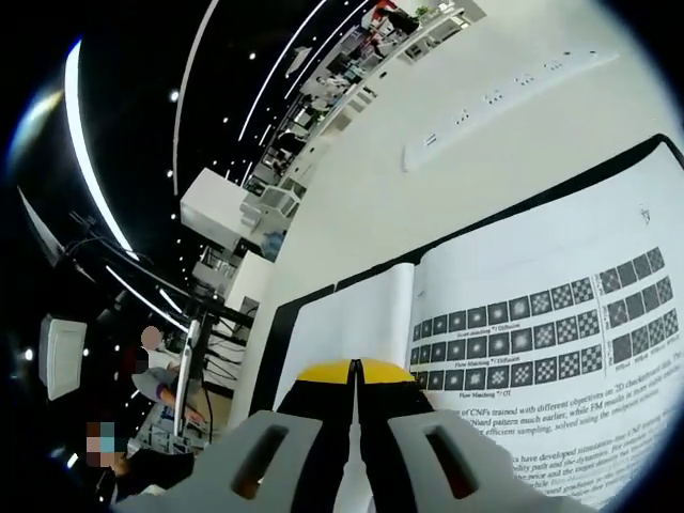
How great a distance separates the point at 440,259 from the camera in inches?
4.43

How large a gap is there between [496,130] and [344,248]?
196 millimetres

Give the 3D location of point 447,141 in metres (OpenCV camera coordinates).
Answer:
(0.091, -0.114, 0.179)

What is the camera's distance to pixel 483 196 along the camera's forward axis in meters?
0.12

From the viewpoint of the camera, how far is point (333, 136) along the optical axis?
7.386 ft

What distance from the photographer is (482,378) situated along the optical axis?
6.6 cm

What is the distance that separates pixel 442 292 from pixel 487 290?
0.078ft

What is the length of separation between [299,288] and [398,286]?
0.21m

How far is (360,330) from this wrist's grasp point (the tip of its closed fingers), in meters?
0.03

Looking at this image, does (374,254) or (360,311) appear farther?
(374,254)

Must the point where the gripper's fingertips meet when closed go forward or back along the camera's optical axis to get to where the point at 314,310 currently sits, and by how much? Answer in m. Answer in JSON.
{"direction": "forward", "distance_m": 0.110}

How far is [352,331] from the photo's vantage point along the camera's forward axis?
155 mm

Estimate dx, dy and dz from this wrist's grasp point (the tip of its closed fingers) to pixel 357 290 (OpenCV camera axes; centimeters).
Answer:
(0.1, -3.9, 4.9)

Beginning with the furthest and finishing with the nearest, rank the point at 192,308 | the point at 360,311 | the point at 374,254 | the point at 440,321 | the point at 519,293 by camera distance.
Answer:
1. the point at 192,308
2. the point at 374,254
3. the point at 360,311
4. the point at 440,321
5. the point at 519,293

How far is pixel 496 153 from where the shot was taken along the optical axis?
0.402ft

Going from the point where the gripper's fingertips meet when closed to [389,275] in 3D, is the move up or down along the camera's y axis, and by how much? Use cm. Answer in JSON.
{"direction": "up", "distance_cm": 5.3}

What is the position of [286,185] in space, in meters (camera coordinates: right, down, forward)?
(-0.907, -1.068, 2.965)

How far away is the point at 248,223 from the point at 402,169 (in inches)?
159.06

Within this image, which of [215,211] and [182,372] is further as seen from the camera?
[215,211]

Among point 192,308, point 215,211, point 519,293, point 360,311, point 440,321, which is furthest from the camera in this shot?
point 215,211

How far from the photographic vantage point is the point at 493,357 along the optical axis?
0.222 feet

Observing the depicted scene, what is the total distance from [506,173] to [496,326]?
0.321 ft

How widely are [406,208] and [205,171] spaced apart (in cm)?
503.7

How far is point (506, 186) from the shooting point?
10.7cm

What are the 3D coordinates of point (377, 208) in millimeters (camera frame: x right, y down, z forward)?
(28, -55, 233)

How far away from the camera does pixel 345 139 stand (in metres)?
0.62

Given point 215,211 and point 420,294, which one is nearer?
point 420,294
